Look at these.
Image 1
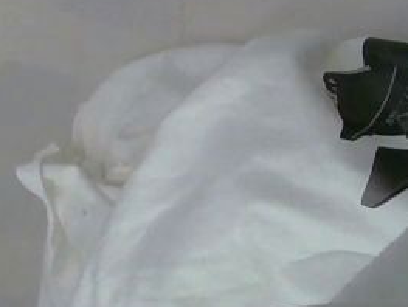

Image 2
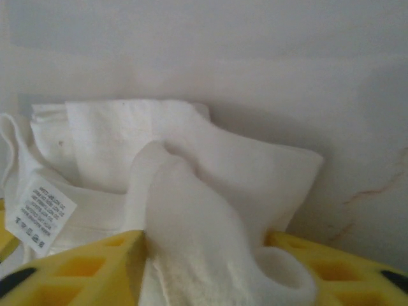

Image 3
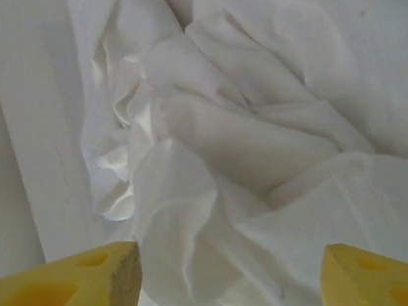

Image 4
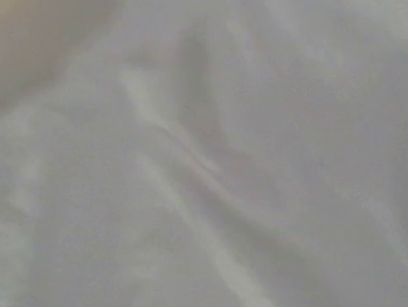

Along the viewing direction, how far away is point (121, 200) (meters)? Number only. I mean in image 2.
0.124
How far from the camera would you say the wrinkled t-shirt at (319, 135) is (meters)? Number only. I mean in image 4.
0.326
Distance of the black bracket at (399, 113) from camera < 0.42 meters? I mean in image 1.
Yep
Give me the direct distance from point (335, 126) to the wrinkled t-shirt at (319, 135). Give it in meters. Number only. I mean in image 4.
0.013
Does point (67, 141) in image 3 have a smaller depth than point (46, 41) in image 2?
Nope
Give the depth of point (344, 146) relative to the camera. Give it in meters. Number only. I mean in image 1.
0.265
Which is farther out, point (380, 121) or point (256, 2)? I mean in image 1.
point (256, 2)
